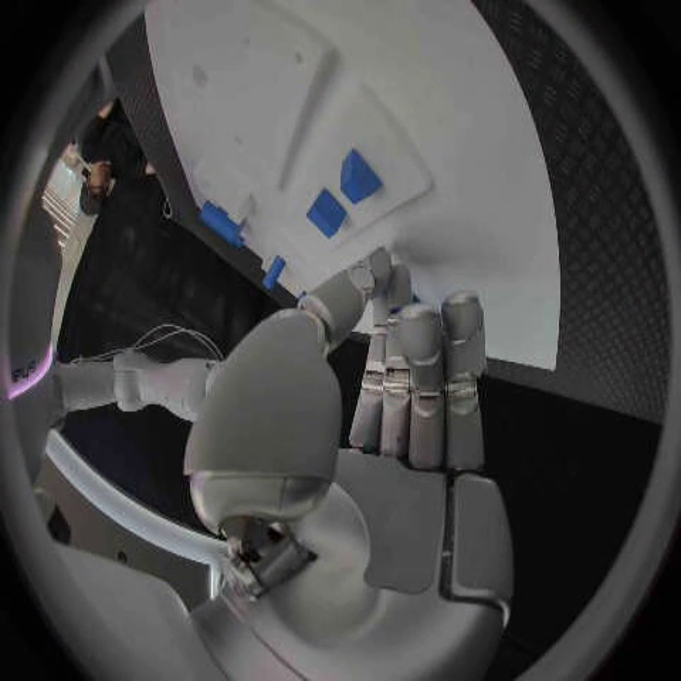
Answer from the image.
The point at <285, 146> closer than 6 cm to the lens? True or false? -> False.
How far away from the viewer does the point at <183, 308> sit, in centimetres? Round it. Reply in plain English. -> Looking through the camera, the point at <183, 308> is about 59 cm away.
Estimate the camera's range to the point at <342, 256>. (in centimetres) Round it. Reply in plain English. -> From the lens, the point at <342, 256> is about 18 cm away.
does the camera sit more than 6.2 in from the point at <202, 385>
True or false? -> True.
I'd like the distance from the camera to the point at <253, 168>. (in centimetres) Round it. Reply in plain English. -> Measured from the camera, the point at <253, 168> is 13 cm away.
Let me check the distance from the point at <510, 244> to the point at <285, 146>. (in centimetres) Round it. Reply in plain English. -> distance from the point at <510, 244> to the point at <285, 146> is roughly 14 cm
